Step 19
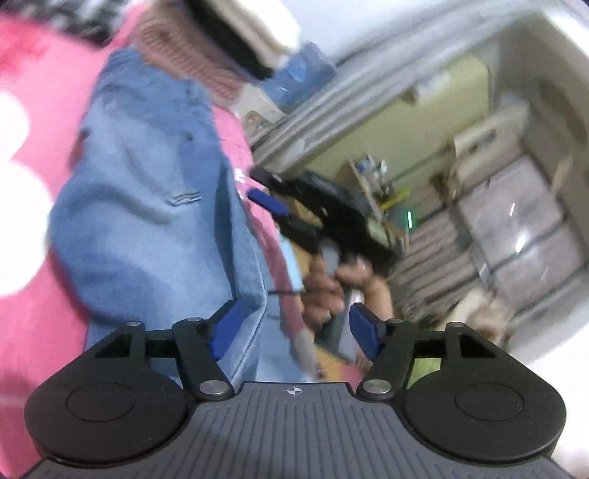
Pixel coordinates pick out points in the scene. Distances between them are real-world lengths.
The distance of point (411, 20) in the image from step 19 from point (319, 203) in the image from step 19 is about 1.664 m.
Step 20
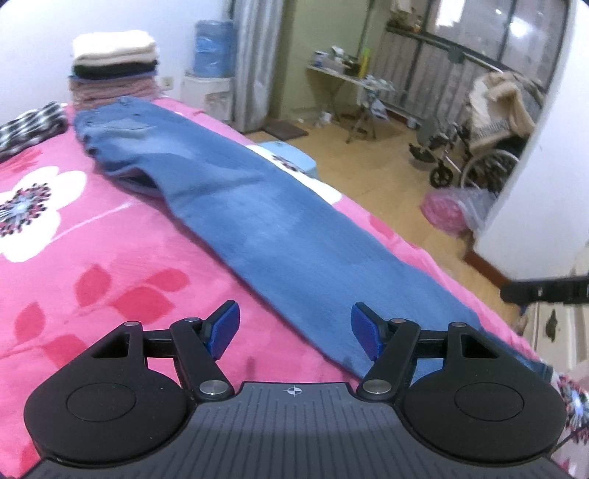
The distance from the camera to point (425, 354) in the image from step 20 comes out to 0.087 m.
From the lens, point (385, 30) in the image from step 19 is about 1.216 m away.
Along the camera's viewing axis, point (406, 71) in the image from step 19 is 1.161 m out.
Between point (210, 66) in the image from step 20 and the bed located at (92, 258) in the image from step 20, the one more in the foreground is the bed located at (92, 258) in the image from step 20.
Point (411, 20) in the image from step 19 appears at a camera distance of 1.147 m.
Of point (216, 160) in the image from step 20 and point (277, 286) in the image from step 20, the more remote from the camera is point (216, 160) in the image from step 20.
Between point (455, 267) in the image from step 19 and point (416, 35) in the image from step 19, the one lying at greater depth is point (455, 267) in the image from step 19.
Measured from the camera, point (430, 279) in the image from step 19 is 2.554 m away.
